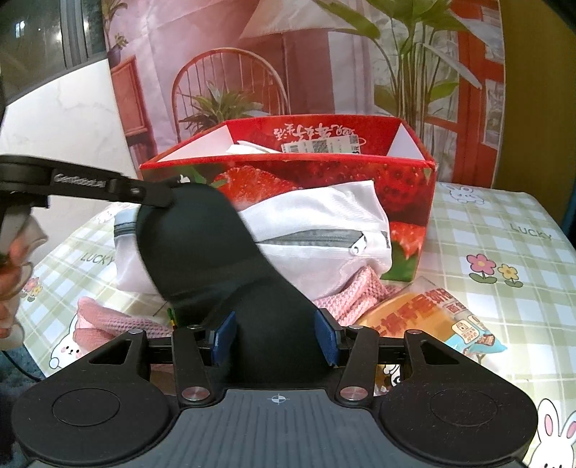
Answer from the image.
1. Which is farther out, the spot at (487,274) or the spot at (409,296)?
The spot at (487,274)
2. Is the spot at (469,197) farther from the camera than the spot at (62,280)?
Yes
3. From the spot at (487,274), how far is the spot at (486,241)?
76 millimetres
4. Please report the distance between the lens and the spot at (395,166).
191 millimetres
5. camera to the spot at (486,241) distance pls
287 millimetres
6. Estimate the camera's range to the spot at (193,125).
747 millimetres
